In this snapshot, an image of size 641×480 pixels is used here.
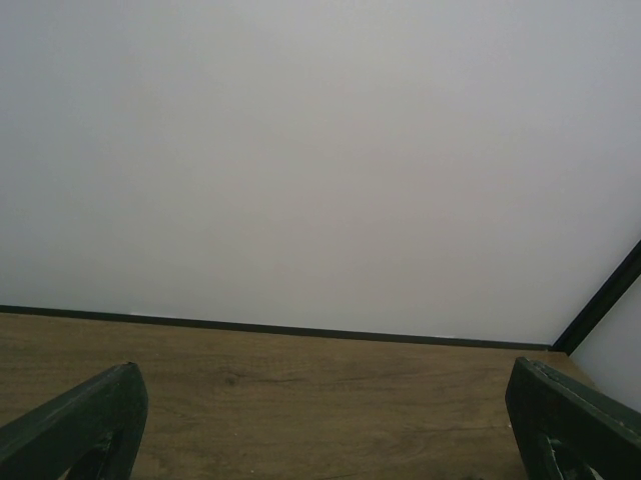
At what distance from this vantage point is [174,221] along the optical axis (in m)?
0.508

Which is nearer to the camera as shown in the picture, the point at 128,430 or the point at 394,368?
the point at 128,430

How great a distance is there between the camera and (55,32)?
0.372 meters

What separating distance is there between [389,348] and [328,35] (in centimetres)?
48.6

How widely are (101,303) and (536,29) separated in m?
0.680

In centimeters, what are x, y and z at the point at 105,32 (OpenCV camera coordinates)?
(-21.5, -20.8, 38.2)

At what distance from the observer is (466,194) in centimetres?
60.3

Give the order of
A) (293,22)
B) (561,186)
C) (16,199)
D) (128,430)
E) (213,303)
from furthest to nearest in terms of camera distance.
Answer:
(561,186) → (213,303) → (16,199) → (293,22) → (128,430)

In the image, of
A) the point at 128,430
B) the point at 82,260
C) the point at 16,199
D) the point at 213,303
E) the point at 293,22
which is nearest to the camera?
the point at 128,430

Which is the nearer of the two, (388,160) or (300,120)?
(300,120)

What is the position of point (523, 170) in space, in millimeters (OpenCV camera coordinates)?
(308, -113, 605)

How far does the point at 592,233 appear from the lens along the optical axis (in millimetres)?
727

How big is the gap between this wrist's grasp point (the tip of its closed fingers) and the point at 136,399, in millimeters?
45

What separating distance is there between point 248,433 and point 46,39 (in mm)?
461

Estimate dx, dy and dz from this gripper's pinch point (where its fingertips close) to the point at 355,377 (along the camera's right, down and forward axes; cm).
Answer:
(4.5, 16.6, 49.0)

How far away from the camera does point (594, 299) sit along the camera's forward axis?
2.758 ft

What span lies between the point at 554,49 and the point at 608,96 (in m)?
0.136

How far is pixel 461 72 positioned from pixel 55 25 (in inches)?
17.59

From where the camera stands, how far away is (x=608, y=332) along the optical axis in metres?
0.827

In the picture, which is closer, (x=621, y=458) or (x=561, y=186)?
(x=621, y=458)

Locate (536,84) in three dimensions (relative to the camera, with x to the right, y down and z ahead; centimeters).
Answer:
(28.8, -21.7, 52.9)

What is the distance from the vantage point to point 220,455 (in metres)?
0.419

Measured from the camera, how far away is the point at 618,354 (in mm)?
803

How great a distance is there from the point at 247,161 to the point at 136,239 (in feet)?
0.587

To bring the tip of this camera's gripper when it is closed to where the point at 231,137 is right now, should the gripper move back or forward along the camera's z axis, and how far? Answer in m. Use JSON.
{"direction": "forward", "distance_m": 0.373}

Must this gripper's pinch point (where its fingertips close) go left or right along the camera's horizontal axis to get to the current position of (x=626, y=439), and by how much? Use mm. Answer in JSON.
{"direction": "right", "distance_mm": 45}

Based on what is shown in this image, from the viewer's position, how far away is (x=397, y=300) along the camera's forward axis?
689 millimetres
